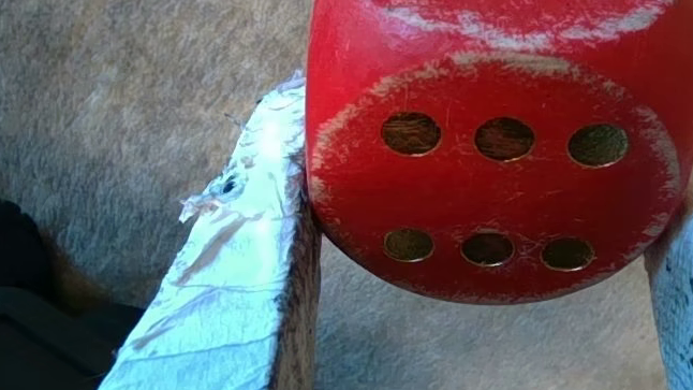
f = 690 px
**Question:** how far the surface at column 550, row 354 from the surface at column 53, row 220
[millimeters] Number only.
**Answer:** 387

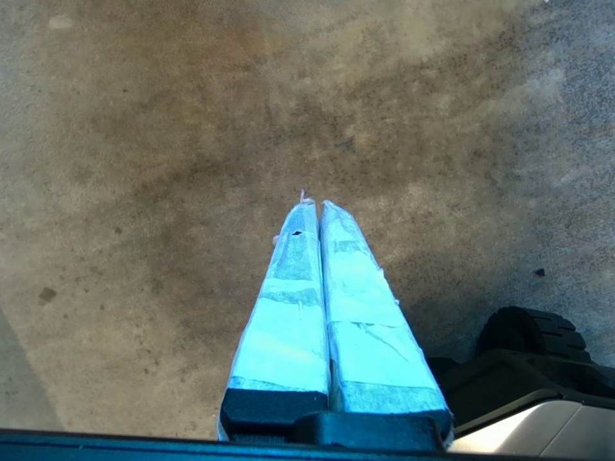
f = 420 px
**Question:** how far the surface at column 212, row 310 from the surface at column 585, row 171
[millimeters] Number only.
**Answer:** 510

